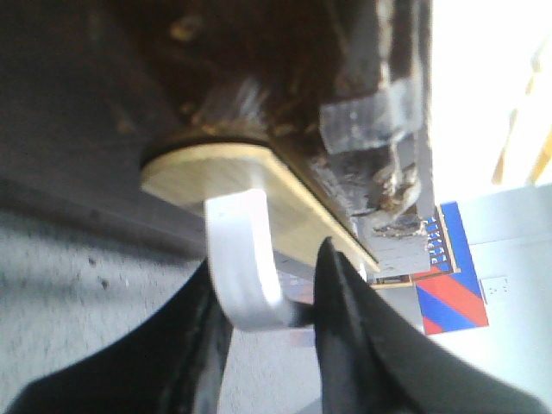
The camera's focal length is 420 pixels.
### Which one is less deep in the scene, the surface at 1,256 or the surface at 288,187?
surface at 288,187

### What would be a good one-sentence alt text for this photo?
Close-up, slightly blurry view of dark gripper fingers near a white strip and a dark brown, glossy object on a dotted grey surface.

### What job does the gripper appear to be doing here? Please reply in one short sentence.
It seems to be handling a white strip against a cream-edged piece, perhaps sticking it on or peeling it off.

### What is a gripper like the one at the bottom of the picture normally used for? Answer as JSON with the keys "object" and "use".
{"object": "gripper", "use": "grasping, holding and moving objects"}

